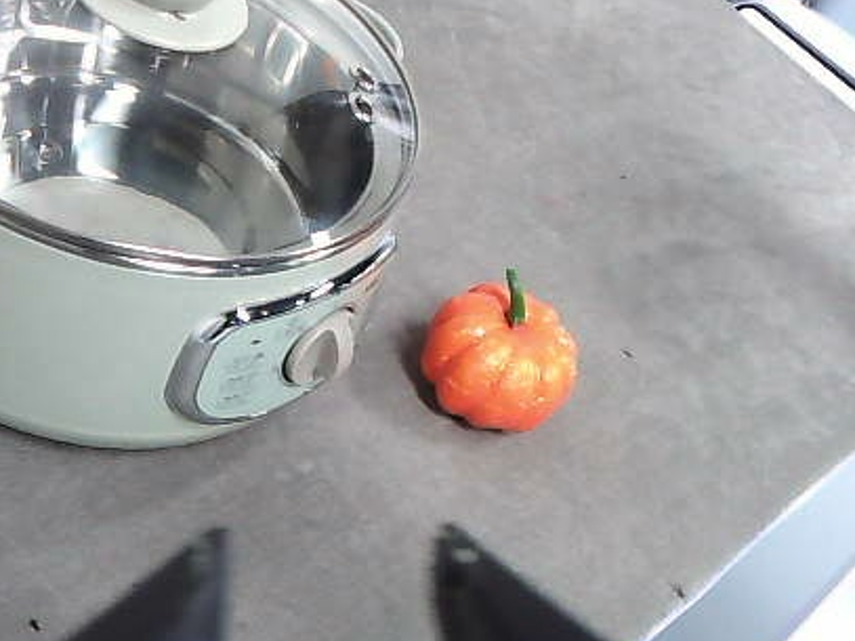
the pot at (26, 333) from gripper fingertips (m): 0.256
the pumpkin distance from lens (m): 0.482
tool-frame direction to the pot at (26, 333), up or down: down
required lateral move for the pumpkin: right
